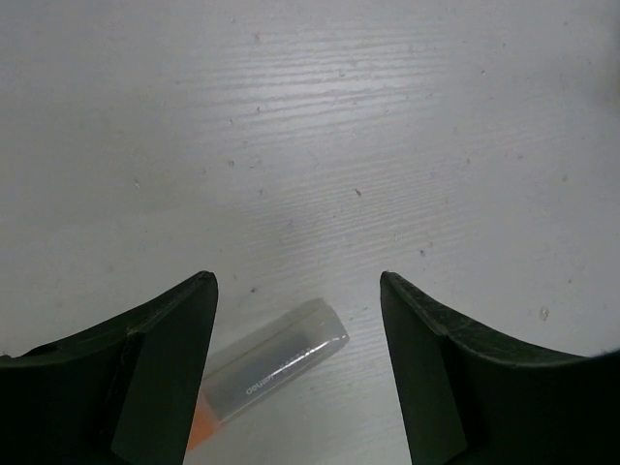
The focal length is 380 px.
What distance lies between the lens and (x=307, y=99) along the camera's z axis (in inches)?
7.53

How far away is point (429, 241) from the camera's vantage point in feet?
0.692

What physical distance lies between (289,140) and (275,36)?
0.169 ft

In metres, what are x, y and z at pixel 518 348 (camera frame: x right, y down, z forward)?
(0.040, 0.021, 0.073)

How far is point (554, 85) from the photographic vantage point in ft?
0.737

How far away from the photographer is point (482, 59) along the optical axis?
213 mm

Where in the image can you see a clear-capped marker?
(276,359)

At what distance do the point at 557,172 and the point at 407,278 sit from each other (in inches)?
4.58

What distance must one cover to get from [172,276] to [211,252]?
0.84 inches

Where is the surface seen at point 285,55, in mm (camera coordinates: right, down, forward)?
(-14, -91, 188)

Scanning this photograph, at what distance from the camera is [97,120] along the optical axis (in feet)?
0.557

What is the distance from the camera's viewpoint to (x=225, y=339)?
18.8 centimetres

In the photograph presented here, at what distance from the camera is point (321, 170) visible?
195mm

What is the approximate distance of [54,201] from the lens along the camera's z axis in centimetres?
16.7

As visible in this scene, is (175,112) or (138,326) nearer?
(138,326)

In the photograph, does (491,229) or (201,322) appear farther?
(491,229)

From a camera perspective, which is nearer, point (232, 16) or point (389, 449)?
point (232, 16)

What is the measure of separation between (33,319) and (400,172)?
19.0 centimetres
